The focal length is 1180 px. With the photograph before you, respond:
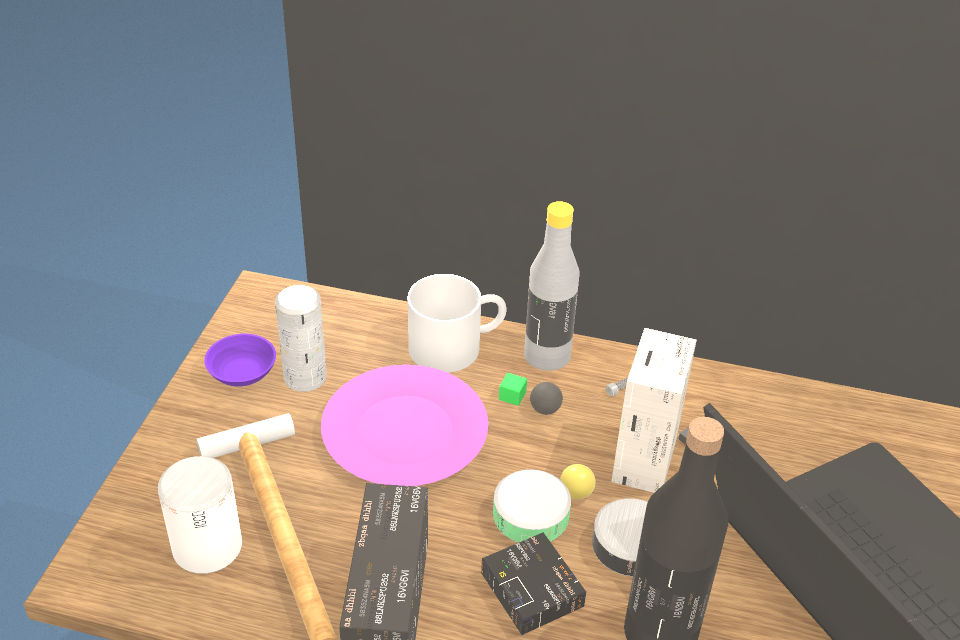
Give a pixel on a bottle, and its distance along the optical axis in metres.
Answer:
(552, 294), 1.412 metres

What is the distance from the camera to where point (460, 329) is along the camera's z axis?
144.5 cm

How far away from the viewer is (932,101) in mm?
1470

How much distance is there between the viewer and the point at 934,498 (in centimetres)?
133.9

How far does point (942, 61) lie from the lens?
143.4 cm

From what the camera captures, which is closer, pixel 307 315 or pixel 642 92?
pixel 307 315

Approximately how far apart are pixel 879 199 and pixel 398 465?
74.2 cm

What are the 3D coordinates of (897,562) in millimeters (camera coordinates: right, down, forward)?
(450, 261, 1269)

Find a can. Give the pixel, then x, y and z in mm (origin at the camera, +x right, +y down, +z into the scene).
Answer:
(531,505), at (56, 202, 1285)

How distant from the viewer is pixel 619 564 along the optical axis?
1248 mm

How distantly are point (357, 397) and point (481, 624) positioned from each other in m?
0.347

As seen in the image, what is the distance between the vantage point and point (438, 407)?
1436 millimetres

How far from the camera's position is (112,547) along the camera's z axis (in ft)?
4.167

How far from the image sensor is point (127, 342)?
8.321 ft

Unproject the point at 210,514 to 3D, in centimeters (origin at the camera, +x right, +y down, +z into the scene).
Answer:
(-27.2, 19.6, 118.7)

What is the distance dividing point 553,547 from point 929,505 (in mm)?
438

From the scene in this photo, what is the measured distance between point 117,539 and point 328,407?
28.4 cm

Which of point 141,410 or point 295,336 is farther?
point 141,410
